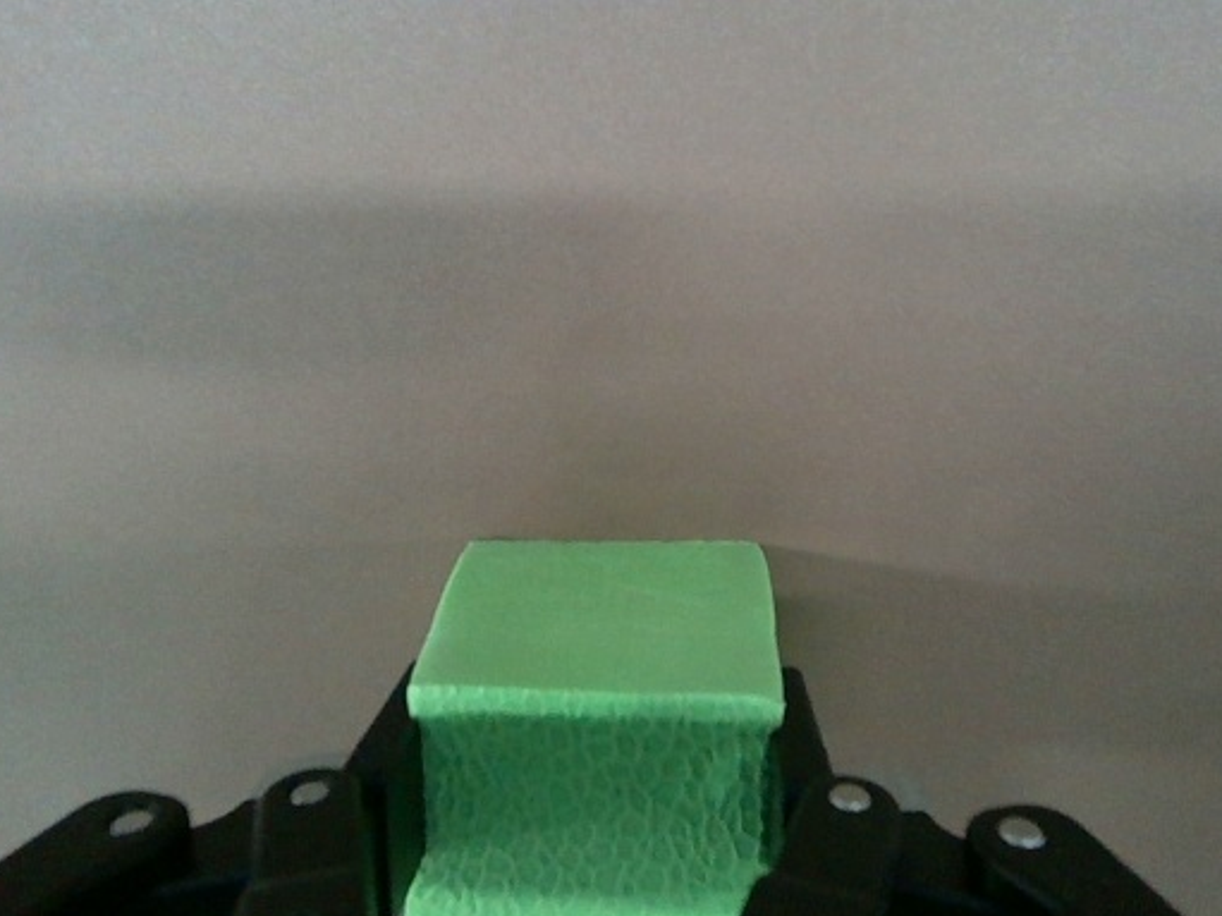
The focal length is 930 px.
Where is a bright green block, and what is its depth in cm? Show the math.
Pixel: (599, 680)
Edge pixels: (423, 746), (765, 750)
Apparent span = √((765 - 423)² + (750 - 746)²) = 342 px
Actual span ≈ 4.8 cm
Depth = focal length × actual span / apparent span = 930 × 4.8 / 342 = 13.1 cm
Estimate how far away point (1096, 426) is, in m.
0.17
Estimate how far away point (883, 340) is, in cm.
16.2
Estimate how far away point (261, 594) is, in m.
0.19
